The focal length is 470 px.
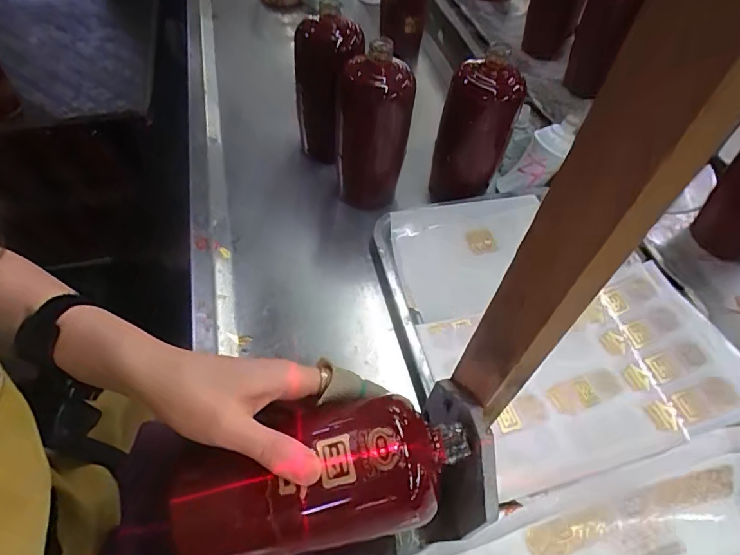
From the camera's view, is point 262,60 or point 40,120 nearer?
point 262,60

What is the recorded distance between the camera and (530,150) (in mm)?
585

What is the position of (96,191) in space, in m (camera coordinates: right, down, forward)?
(-0.603, -0.190, 1.028)

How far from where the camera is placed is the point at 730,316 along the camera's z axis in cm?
48.8

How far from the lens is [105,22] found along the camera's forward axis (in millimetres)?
1204

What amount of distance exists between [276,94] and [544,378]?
0.639 m

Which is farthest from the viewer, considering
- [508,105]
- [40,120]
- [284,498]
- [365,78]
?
[40,120]

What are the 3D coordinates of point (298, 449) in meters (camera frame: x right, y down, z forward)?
(-0.042, 0.100, 0.272)

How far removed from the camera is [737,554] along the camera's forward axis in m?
0.369

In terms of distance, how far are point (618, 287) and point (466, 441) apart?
1.008 feet

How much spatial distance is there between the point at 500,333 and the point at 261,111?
0.724m

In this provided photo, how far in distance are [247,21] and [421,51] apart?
341 millimetres

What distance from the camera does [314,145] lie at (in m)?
0.601

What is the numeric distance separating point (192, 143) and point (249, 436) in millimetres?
504

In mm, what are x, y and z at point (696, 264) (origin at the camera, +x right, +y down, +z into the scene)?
(378, -15, 538)

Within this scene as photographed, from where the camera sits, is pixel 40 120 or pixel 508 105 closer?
pixel 508 105

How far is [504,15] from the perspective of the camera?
85.1 centimetres

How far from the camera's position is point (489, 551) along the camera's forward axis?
0.352 metres

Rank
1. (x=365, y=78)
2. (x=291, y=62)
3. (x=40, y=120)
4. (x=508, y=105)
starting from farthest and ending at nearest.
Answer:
(x=40, y=120) > (x=291, y=62) > (x=508, y=105) > (x=365, y=78)

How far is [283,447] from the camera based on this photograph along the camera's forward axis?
270 mm

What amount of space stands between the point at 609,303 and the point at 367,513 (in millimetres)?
354

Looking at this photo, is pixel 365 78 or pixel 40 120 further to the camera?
pixel 40 120

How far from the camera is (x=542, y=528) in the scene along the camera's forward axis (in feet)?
1.195
